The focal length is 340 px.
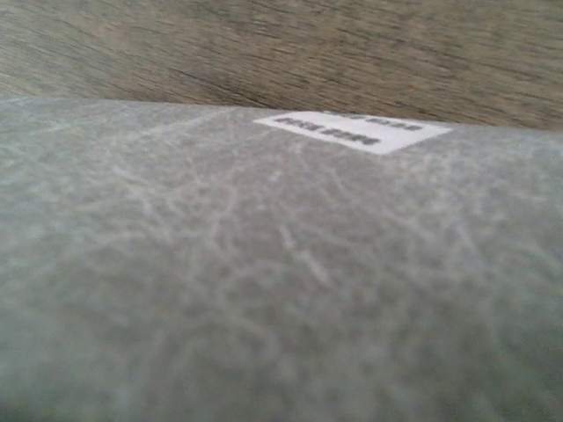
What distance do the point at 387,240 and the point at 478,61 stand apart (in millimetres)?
69

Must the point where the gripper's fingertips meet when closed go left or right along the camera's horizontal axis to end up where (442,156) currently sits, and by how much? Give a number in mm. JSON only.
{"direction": "right", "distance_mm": 19}

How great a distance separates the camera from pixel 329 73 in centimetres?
8.6

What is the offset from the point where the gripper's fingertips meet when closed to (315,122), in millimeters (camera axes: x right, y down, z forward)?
(4, -50, -37)

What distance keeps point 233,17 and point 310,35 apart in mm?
23

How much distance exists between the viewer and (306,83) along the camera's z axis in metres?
0.089

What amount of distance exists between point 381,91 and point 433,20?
0.018 m

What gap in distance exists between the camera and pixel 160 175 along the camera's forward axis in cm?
3.8

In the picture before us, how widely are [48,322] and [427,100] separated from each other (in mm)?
84

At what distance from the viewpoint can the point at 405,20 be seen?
0.077m

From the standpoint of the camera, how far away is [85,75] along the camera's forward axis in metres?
0.117

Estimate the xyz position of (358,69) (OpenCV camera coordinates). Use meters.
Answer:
(0.019, -0.035, 0.084)

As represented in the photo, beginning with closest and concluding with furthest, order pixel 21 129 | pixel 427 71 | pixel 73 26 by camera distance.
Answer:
pixel 21 129, pixel 427 71, pixel 73 26

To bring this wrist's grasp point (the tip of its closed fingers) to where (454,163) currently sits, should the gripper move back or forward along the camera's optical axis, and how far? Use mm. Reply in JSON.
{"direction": "back", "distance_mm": 55}

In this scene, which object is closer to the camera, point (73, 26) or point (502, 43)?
point (502, 43)

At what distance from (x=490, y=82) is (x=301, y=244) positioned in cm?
7.3

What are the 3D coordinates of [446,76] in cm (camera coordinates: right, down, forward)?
(3.8, -3.1, 7.7)

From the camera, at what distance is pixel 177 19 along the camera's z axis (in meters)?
0.098

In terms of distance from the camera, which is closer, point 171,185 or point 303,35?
point 171,185

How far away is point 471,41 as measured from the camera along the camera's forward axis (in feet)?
0.240

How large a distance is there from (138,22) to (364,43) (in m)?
0.069

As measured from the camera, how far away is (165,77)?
0.105 meters

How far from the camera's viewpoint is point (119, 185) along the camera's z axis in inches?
1.39

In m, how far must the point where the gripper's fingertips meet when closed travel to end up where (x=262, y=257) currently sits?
0.078

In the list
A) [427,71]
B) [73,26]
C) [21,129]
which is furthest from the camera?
[73,26]

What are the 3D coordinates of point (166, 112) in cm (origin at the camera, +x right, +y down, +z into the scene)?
(-2.3, -2.0, 6.8)

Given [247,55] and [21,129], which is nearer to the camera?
[21,129]
